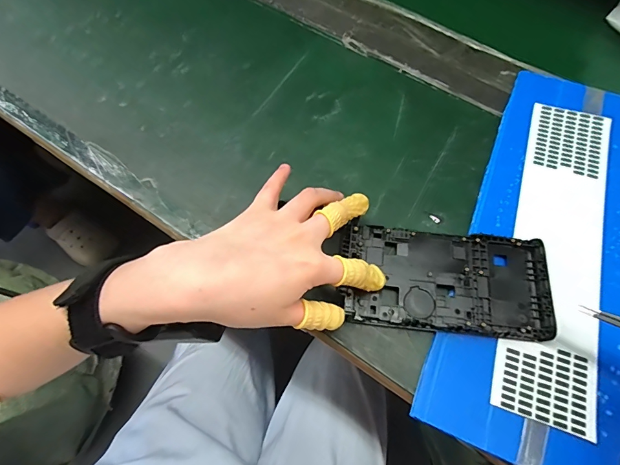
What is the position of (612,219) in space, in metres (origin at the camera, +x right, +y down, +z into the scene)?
(0.248, -0.011, 0.308)

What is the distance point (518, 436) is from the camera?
249 millimetres

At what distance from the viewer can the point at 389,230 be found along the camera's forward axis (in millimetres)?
304

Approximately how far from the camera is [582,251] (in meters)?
0.30

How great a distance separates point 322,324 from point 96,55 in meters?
0.36

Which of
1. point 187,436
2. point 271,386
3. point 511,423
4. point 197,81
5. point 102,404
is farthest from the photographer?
point 102,404

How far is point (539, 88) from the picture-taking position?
1.192 ft

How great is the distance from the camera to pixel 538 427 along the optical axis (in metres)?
0.25

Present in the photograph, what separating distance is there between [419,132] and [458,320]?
0.578 ft

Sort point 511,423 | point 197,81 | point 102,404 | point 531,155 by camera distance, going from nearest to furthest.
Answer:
point 511,423
point 531,155
point 197,81
point 102,404

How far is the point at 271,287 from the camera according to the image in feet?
0.70

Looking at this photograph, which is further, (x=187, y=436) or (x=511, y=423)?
(x=187, y=436)

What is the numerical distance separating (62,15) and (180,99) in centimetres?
18.7

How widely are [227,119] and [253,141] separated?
3.7cm

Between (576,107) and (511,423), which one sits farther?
(576,107)

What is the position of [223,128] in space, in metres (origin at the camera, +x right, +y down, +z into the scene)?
(-0.080, -0.097, 0.355)

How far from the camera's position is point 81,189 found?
2.846ft

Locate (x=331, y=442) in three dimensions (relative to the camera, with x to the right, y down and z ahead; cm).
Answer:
(2.5, 23.9, 44.5)

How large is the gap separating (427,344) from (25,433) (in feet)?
1.97

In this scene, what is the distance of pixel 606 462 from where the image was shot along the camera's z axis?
241 mm

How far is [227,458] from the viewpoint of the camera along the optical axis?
410mm

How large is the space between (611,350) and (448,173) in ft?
0.58

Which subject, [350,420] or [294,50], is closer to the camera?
[294,50]
